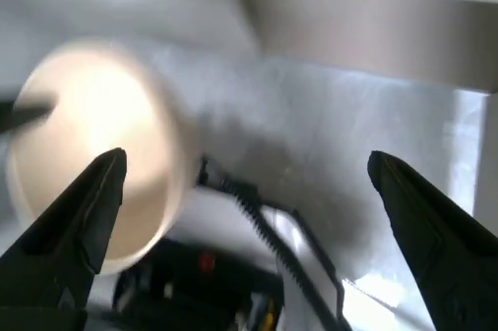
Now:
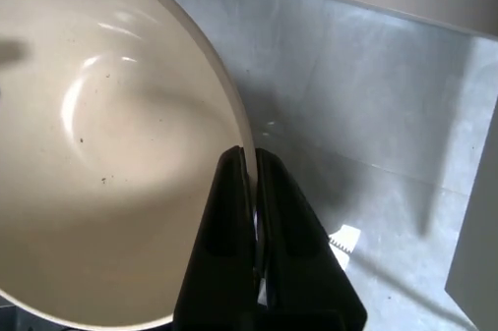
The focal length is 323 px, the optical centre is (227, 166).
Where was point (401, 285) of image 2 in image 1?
[424, 326]
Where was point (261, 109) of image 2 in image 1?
[274, 158]
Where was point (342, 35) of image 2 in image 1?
[339, 93]
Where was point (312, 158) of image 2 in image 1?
[323, 200]
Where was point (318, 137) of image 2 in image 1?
[327, 180]
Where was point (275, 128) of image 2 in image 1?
[288, 174]
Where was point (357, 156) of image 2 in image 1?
[365, 197]
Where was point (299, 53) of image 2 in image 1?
[305, 109]
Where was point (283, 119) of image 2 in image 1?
[295, 166]
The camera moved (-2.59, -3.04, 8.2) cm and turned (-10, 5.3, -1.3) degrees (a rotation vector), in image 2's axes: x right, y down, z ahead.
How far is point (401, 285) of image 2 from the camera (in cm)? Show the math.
Match in image 1: (424, 326)
Lens distortion: small
Corrected for the turn = (424, 326) rotated by (10, -5.3, 1.3) degrees = (371, 259)
Shift in x = 371 − 401 = -30 px
Pixels from centre = 371 − 227 = 144 px
Depth = (focal length × move right − pixels from centre × move ahead) ÷ shift = (323 × (-2.59) − 144 × 8.2) ÷ (-30) = (-836.57 − 1180.8) ÷ (-30) = -2017.37 ÷ (-30) = 67.2 cm
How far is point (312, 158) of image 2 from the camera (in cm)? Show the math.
Match in image 1: (323, 200)
Lens distortion: small
Corrected for the turn = (323, 200) rotated by (10, -5.3, 1.3) degrees = (291, 145)
Shift in x = 291 − 312 = -21 px
Pixels from centre = 291 − 227 = 64 px
Depth = (focal length × move right − pixels from centre × move ahead) ÷ shift = (323 × (-2.59) − 64 × 8.2) ÷ (-21) = (-836.57 − 524.8) ÷ (-21) = -1361.37 ÷ (-21) = 64.8 cm
